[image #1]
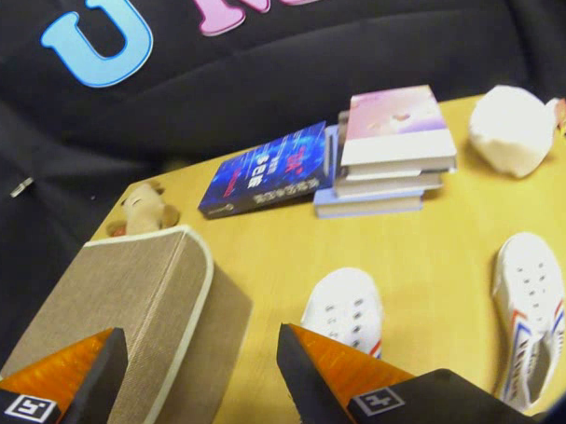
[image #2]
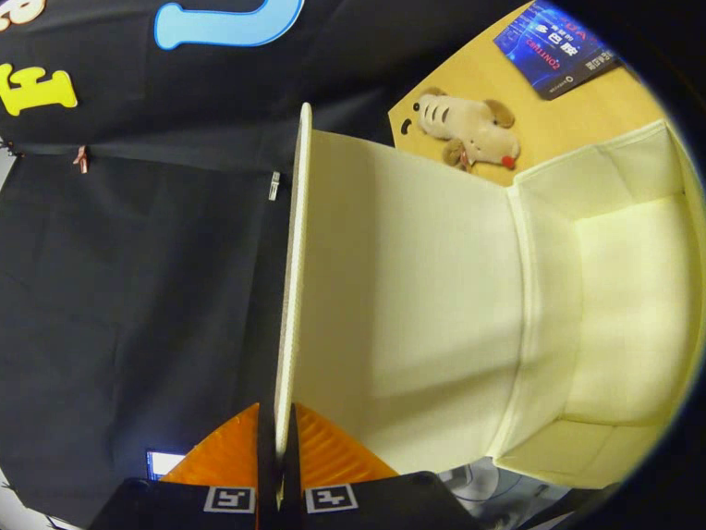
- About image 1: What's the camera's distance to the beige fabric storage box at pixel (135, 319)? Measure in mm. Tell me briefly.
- Somewhere near 223 mm.
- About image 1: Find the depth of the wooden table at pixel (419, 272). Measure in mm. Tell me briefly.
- The depth is 359 mm.
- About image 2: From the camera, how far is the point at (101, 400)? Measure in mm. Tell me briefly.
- Depth: 568 mm.
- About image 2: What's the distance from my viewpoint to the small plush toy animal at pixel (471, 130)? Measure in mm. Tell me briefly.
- Close to 423 mm.
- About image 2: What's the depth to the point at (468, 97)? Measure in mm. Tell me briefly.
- Roughly 484 mm.
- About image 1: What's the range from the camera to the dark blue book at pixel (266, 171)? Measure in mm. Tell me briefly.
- The dark blue book at pixel (266, 171) sits about 557 mm away.
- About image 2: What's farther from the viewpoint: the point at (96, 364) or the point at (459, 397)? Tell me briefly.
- My answer is the point at (96, 364).
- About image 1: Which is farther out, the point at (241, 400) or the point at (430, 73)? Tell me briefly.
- The point at (430, 73) is deeper.
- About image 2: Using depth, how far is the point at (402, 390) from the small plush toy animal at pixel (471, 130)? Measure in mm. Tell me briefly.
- Just about 449 mm.
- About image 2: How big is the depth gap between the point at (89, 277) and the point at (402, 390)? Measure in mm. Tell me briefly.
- 453 mm.
